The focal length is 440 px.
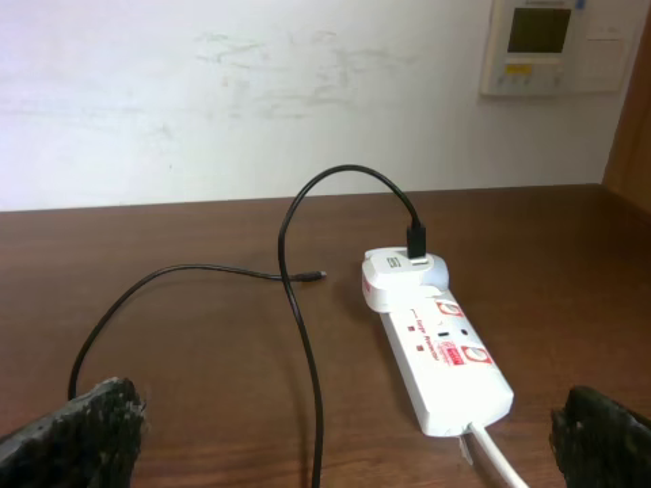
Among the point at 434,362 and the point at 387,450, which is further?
the point at 434,362

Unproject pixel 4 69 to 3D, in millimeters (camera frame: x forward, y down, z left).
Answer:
(511, -195, 357)

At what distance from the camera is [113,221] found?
1.844ft

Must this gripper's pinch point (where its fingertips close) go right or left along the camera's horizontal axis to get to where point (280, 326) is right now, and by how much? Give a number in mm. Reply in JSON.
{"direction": "left", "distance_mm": 45}

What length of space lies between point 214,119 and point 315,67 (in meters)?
0.144

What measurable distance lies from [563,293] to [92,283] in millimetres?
464

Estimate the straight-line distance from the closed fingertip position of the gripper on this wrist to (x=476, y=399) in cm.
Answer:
21.8

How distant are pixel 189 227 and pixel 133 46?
21.6 centimetres

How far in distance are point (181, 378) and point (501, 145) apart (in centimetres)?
53.9

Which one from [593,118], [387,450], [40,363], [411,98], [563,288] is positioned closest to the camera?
[387,450]

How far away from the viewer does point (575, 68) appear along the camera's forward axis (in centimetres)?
59.0

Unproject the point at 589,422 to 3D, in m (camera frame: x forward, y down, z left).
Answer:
(0.082, 0.035, -0.051)

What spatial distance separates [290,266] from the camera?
47.2 cm

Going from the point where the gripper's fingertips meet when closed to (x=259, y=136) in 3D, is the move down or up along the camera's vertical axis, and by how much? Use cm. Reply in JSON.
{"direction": "up", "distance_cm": 17.7}

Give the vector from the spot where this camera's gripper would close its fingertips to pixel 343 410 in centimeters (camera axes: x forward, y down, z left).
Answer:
(21.0, 8.0, -0.7)

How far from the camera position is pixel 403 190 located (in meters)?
0.652

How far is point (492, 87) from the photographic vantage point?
0.588 m

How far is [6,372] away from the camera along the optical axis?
343mm

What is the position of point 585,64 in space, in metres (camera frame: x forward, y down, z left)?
(0.589, -0.252, -0.364)

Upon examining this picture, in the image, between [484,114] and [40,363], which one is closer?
[40,363]

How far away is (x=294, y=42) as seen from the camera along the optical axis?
0.537 meters

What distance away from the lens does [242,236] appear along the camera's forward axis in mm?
531

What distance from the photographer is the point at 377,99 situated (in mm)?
582

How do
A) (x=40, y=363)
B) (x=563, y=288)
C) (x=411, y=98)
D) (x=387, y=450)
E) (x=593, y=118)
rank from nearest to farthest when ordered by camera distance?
1. (x=387, y=450)
2. (x=40, y=363)
3. (x=563, y=288)
4. (x=411, y=98)
5. (x=593, y=118)

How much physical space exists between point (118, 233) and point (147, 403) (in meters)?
0.279

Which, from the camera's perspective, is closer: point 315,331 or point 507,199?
point 315,331
